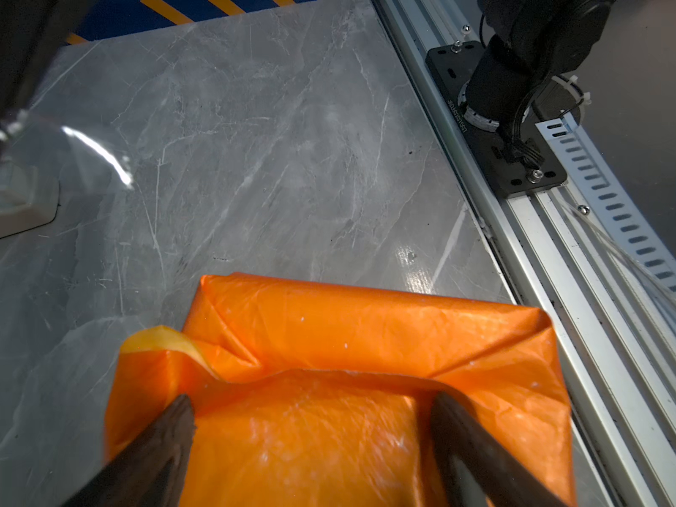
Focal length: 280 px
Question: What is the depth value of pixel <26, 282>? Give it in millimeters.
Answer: 235

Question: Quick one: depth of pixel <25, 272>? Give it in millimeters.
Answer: 238

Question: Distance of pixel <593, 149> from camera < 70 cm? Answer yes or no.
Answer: yes

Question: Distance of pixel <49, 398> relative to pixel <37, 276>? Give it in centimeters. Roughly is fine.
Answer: 10

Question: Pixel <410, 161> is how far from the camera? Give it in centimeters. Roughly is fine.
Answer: 30

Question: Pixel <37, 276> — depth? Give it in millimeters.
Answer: 238

